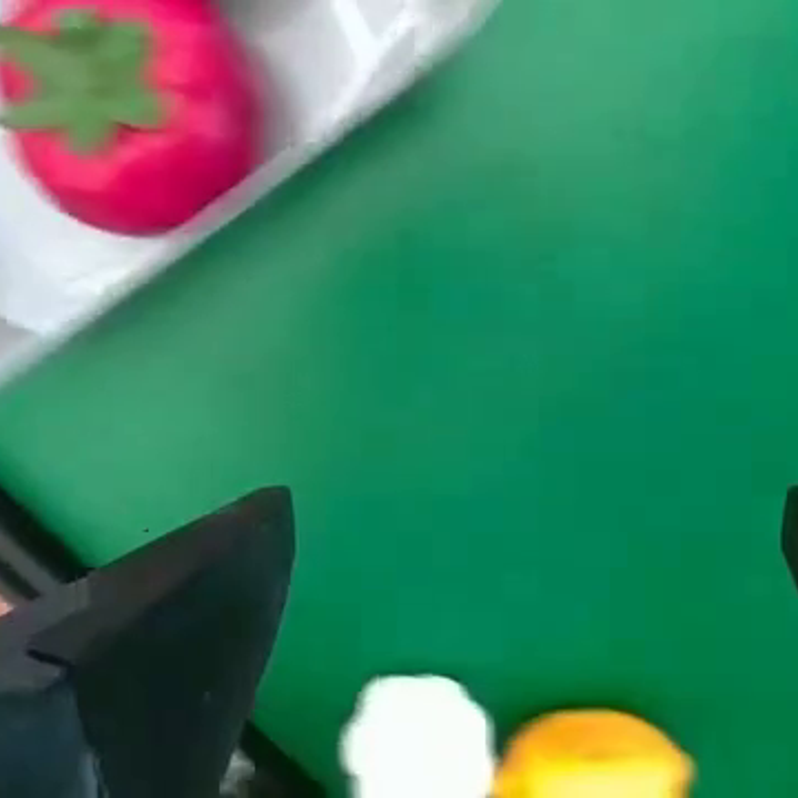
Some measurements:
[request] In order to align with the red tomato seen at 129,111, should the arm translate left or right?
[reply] left
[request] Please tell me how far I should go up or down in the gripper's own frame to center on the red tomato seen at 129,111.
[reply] 0.06 meters up
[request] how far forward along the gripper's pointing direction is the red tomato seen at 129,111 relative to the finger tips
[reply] 0.09 meters
